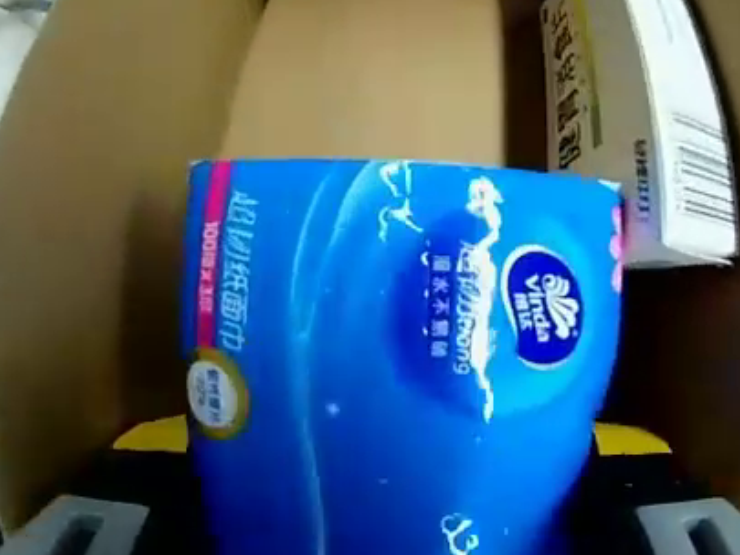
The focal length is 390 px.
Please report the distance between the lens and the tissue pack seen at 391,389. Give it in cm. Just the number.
6.6
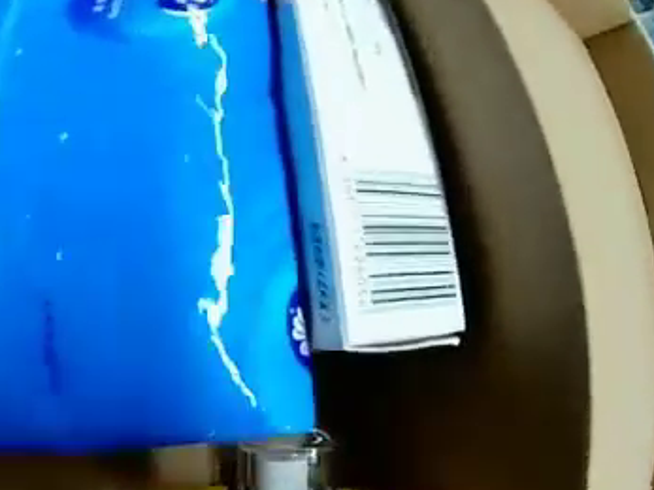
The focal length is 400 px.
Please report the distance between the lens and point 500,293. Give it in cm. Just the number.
9.5
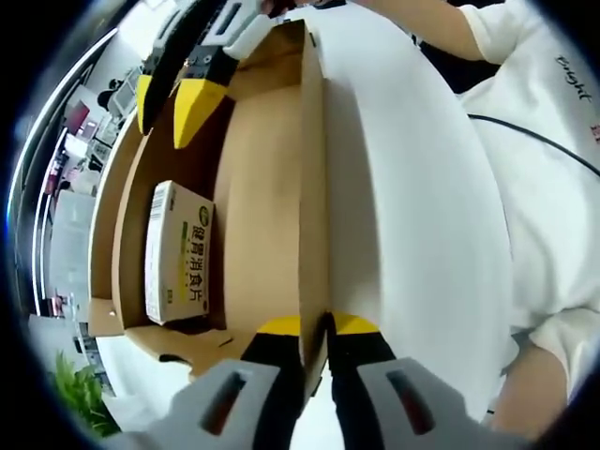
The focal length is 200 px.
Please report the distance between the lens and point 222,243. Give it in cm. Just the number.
17.8
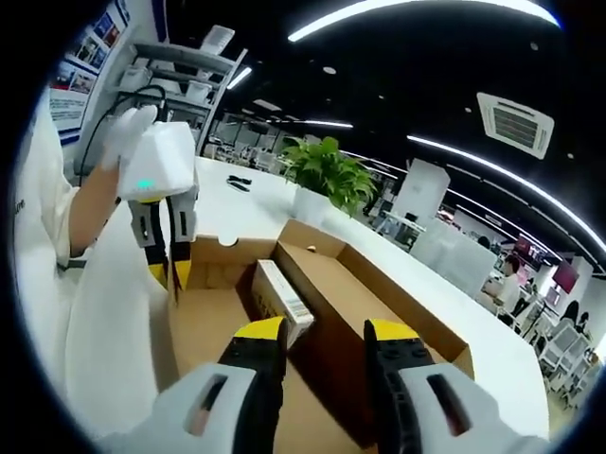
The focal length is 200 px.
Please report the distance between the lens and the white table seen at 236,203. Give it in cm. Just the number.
65.6
